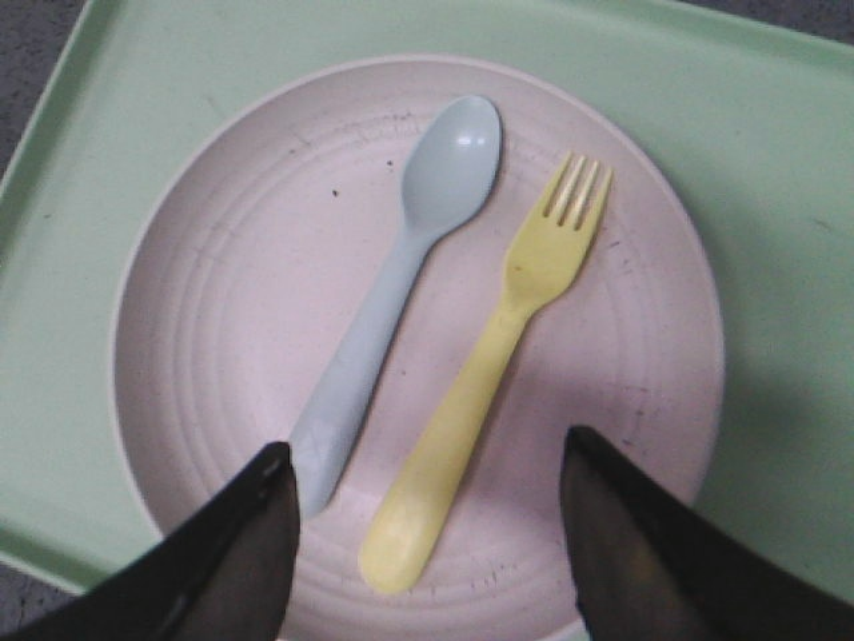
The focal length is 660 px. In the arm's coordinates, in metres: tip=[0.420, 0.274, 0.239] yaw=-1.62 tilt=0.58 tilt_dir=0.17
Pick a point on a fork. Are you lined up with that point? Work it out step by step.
Fork: at (479, 401)
Spot straight below the gripper: (484, 463)
Offset right in the image ≈ 0.000 m
Offset up in the image ≈ 0.020 m
Image right, in the arm's axes = (cos(yaw), sin(yaw)) = (cos(-1.62), sin(-1.62)) = (-0.049, -0.999)
Image up, in the arm's axes = (-sin(yaw), cos(yaw)) = (0.999, -0.049)
Move = offset right · image right + offset up · image up = 0.000 · (-0.049, -0.999) + 0.020 · (0.999, -0.049) = (0.020, -0.001) m
Goal = tip + move = (0.420, 0.274) + (0.020, -0.001) = (0.440, 0.273) m
Length of the move = √(0.020² + (-0.001)²) = 0.02002 m
Lined up (within 0.02 m)? 0.02002 ≥ 0.02, so no
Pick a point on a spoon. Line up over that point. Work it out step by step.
Spoon: at (387, 306)
Spot straight below the gripper: (484, 463)
Offset right in the image ≈ -0.031 m
Offset up in the image ≈ 0.054 m
Image right, in the arm's axes = (cos(yaw), sin(yaw)) = (cos(-1.62), sin(-1.62)) = (-0.049, -0.999)
Image up, in the arm's axes = (-sin(yaw), cos(yaw)) = (0.999, -0.049)
Move = offset right · image right + offset up · image up = -0.031 · (-0.049, -0.999) + 0.054 · (0.999, -0.049) = (0.055, 0.028) m
Goal = tip + move = (0.420, 0.274) + (0.055, 0.028) = (0.475, 0.302) m
Length of the move = √(0.055² + 0.028²) = 0.062 m
Lined up already (within 0.02 m)? 0.062 ≥ 0.02, so no
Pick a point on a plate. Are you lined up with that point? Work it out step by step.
Plate: at (214, 334)
Spot straight below the gripper: (484, 463)
Offset right in the image ≈ -0.093 m
Offset up in the image ≈ 0.046 m
Image right, in the arm's axes = (cos(yaw), sin(yaw)) = (cos(-1.62), sin(-1.62)) = (-0.049, -0.999)
Image up, in the arm's axes = (-sin(yaw), cos(yaw)) = (0.999, -0.049)
Move = offset right · image right + offset up · image up = -0.093 · (-0.049, -0.999) + 0.046 · (0.999, -0.049) = (0.051, 0.091) m
Goal = tip + move = (0.420, 0.274) + (0.051, 0.091) = (0.471, 0.365) m
Length of the move = √(0.051² + 0.091²) = 0.104 m
Lined up (within 0.02 m)? 0.104 ≥ 0.02, so no
